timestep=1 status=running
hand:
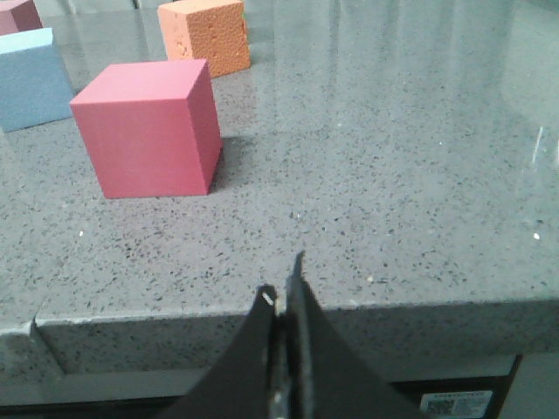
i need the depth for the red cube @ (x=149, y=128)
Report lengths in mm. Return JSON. {"estimate_mm": 227}
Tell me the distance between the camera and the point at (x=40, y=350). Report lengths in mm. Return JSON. {"estimate_mm": 186}
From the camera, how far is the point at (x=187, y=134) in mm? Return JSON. {"estimate_mm": 228}
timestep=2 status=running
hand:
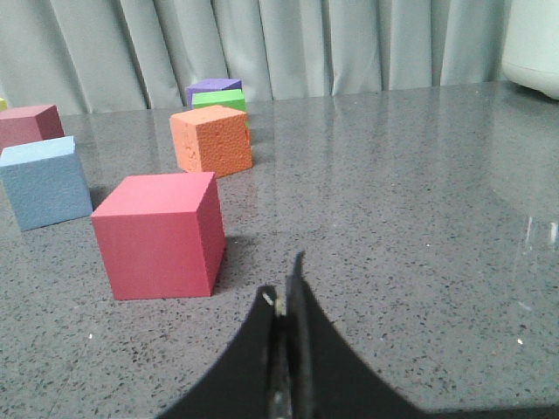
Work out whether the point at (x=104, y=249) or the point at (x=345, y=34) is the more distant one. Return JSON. {"estimate": "point at (x=345, y=34)"}
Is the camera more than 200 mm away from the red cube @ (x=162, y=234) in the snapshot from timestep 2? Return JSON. {"estimate": true}
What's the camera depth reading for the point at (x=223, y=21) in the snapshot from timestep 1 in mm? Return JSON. {"estimate_mm": 390}
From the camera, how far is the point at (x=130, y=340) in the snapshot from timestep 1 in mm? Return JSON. {"estimate_mm": 187}
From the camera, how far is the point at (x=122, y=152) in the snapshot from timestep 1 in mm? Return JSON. {"estimate_mm": 236}
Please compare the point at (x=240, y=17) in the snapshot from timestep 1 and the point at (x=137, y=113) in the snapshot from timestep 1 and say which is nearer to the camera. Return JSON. {"estimate": "point at (x=137, y=113) in the snapshot from timestep 1"}
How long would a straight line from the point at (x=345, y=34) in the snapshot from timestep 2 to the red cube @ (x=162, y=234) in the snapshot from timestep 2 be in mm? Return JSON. {"estimate_mm": 569}
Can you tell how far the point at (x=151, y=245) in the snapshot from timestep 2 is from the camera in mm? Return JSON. {"estimate_mm": 253}
